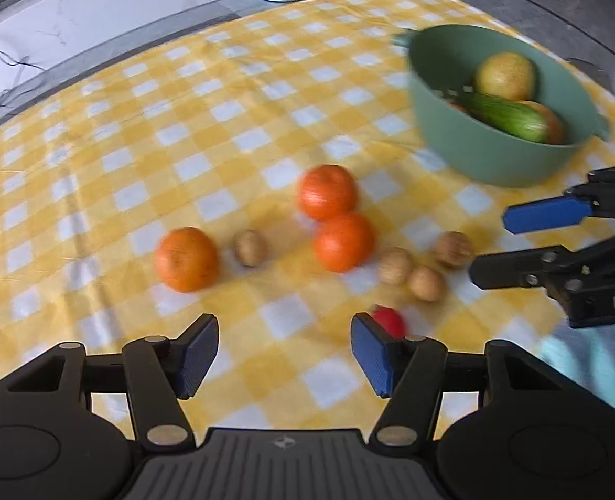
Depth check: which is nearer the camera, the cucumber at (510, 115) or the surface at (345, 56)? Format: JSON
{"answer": "cucumber at (510, 115)"}
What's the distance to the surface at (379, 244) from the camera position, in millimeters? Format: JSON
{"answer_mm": 296}
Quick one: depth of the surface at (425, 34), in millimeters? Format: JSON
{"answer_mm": 337}
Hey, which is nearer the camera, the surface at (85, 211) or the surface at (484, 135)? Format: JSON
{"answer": "surface at (484, 135)"}
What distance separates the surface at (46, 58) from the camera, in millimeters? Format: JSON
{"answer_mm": 1208}
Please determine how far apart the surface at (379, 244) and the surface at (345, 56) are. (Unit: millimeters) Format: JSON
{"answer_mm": 278}
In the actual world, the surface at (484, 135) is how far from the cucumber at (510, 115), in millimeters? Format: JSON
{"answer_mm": 29}
